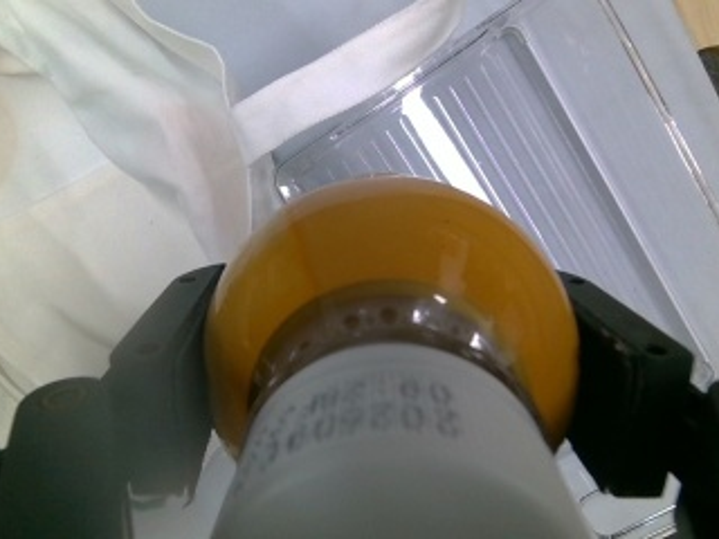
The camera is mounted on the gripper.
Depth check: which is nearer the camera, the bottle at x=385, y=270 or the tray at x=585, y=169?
the bottle
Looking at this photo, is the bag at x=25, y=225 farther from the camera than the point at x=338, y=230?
yes
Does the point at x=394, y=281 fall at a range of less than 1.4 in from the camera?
no
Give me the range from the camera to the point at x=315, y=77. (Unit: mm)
195 mm
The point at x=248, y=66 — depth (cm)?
27.8 cm
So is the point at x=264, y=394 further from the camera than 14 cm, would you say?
no
